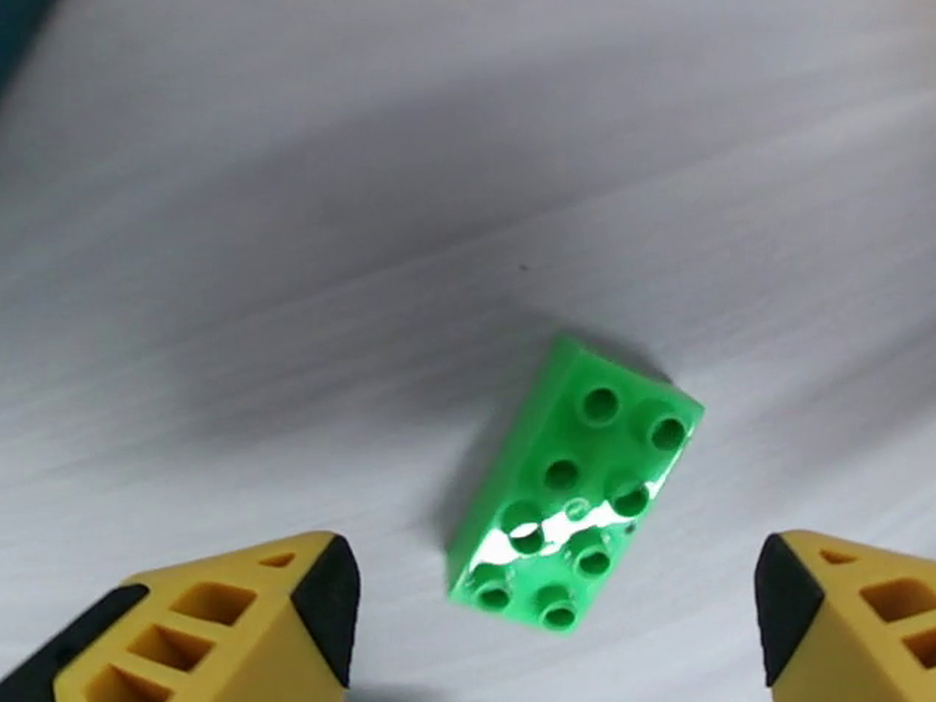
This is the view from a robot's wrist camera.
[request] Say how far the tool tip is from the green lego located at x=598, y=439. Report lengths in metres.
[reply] It measures 0.032 m.
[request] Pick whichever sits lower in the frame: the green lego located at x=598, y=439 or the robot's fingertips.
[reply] In the frame, the robot's fingertips appear lower than the green lego located at x=598, y=439.
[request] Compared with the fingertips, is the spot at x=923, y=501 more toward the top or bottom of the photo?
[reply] The spot at x=923, y=501 is nearer the top of the photo than the fingertips.
